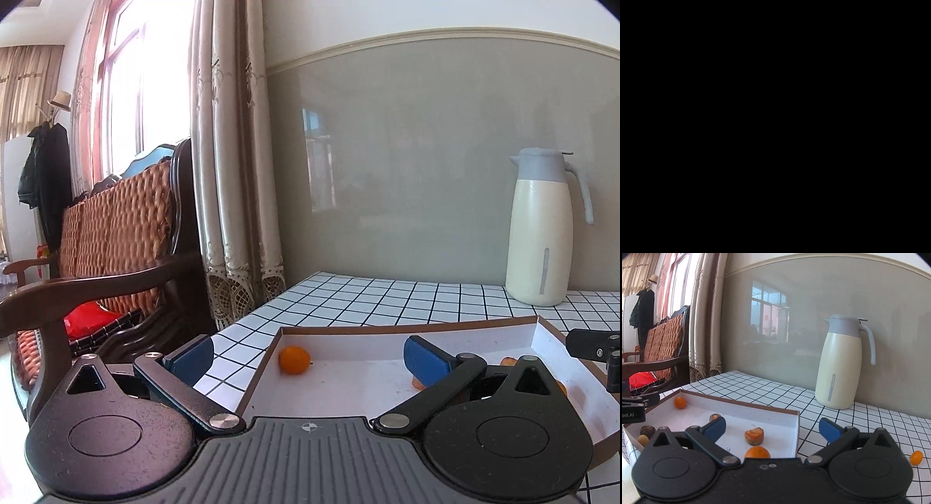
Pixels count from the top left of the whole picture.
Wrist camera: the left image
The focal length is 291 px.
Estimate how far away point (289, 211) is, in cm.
71.9
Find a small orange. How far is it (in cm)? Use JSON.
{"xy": [294, 360], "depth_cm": 30.2}
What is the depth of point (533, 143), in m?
0.41
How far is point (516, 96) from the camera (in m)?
0.40
